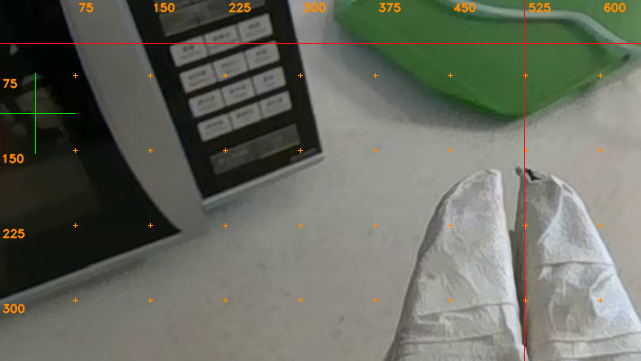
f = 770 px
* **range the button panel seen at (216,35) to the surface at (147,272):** 0.19 metres
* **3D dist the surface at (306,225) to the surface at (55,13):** 0.25 metres
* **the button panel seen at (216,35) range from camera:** 0.53 metres
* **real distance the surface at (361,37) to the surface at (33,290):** 0.41 metres
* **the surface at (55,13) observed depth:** 0.45 metres
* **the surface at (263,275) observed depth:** 0.58 metres
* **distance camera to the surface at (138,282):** 0.59 metres
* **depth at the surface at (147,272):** 0.60 metres
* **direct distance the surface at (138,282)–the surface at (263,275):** 0.09 metres
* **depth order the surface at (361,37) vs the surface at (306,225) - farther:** the surface at (361,37)
